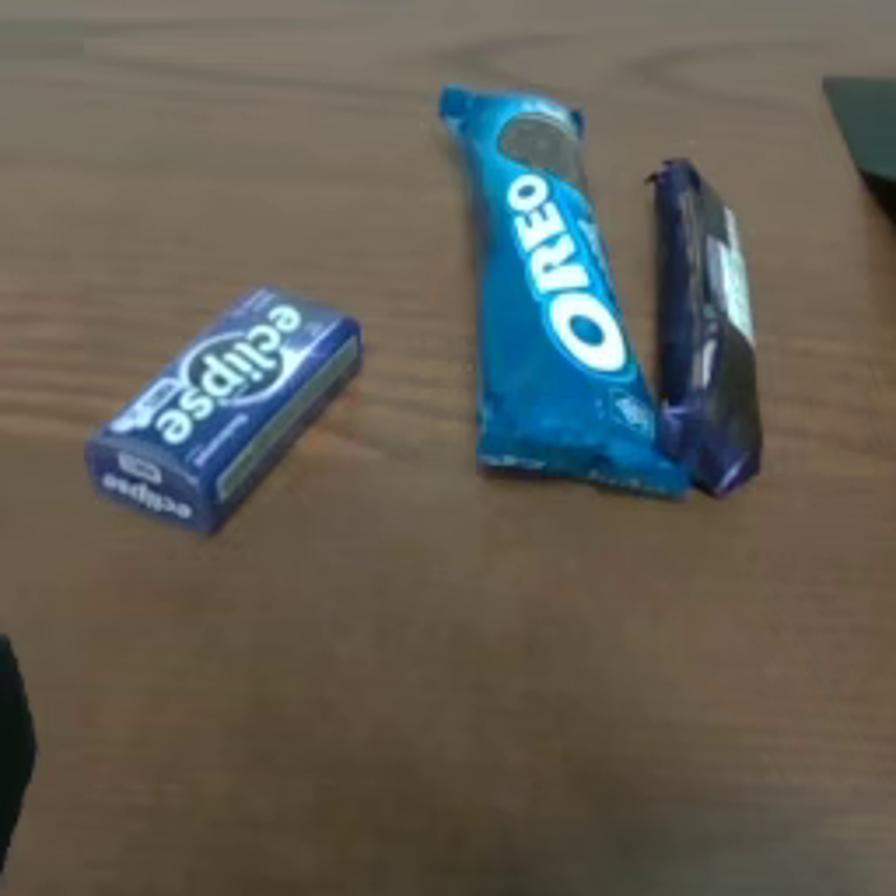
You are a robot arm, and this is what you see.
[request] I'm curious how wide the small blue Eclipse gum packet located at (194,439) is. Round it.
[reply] 4 cm
